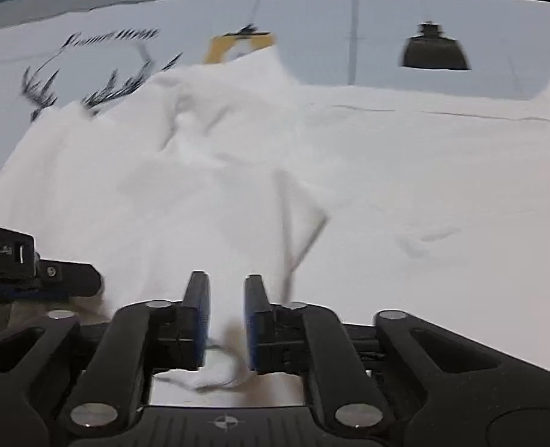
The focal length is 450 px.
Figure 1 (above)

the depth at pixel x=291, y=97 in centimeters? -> 32.8 centimeters.
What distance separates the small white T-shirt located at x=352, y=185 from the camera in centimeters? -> 28.0 centimeters.
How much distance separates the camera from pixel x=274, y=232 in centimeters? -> 26.7 centimeters.
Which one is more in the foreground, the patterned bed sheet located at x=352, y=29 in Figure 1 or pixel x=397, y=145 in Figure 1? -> Pixel x=397, y=145 in Figure 1.
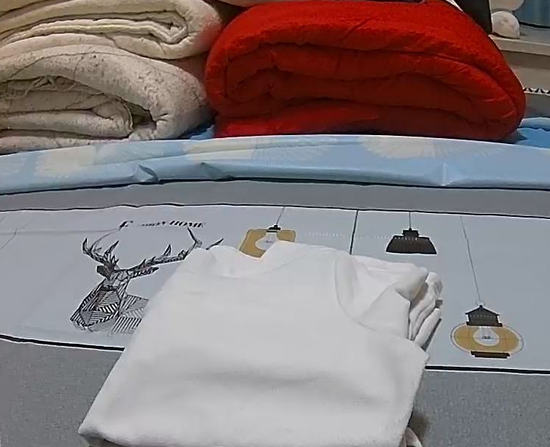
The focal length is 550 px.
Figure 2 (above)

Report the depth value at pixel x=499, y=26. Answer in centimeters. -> 132.9 centimeters.
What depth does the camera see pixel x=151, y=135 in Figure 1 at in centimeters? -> 32.4 centimeters.
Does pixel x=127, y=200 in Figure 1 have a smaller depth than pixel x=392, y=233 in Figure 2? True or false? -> True.
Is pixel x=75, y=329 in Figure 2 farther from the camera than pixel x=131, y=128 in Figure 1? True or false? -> True.
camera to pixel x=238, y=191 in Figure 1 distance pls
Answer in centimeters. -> 28.7 centimeters.
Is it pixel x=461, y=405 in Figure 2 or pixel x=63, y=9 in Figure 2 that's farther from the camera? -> Pixel x=63, y=9 in Figure 2.
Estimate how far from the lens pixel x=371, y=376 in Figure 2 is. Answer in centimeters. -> 34.4 centimeters.
